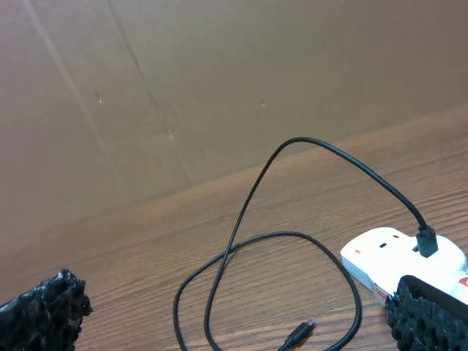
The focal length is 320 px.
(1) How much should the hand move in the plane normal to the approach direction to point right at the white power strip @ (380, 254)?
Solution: right: 126mm and down: 117mm
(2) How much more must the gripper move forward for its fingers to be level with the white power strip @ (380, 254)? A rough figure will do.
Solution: about 162mm
